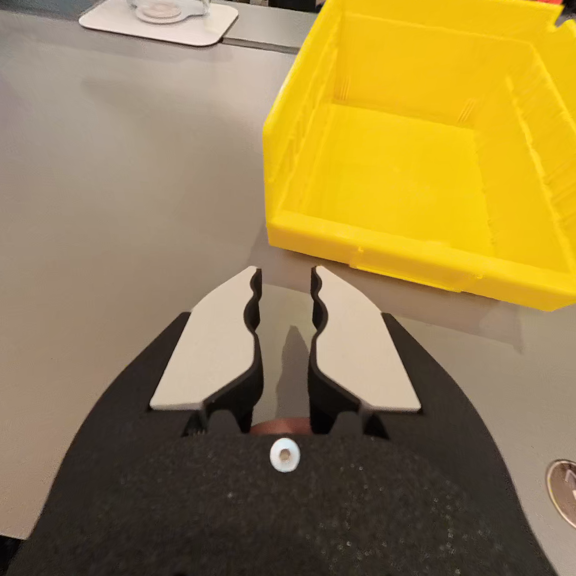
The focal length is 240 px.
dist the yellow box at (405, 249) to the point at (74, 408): 23 cm
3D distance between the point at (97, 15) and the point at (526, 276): 68 cm
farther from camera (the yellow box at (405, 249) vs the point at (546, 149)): the point at (546, 149)
